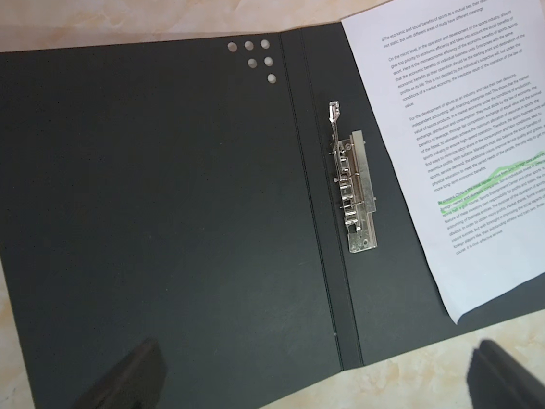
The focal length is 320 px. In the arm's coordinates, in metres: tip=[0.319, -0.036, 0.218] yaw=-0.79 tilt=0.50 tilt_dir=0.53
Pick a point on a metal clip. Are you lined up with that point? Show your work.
Metal clip: pixel (358, 201)
Going straight down, the gripper lands at: (282, 236)
Offset right in the picture ~ 0.070 m
Offset up in the picture ~ 0.031 m
Picture right, in the arm's axes = (cos(yaw), sin(yaw)) = (cos(-0.79), sin(-0.79)) = (0.704, -0.710)
Picture up, in the arm's axes = (-sin(yaw), cos(yaw)) = (0.710, 0.704)
Move = offset right * picture right + offset up * picture up = 0.070 * (0.704, -0.710) + 0.031 * (0.710, 0.704) = (0.071, -0.028) m
New position = tip + move = (0.319, -0.036) + (0.071, -0.028) = (0.390, -0.064) m
Length of the move = sqrt(0.071**2 + (-0.028)**2) = 0.076 m
Lined up (within 0.02 m)? 0.076 >= 0.02, so no
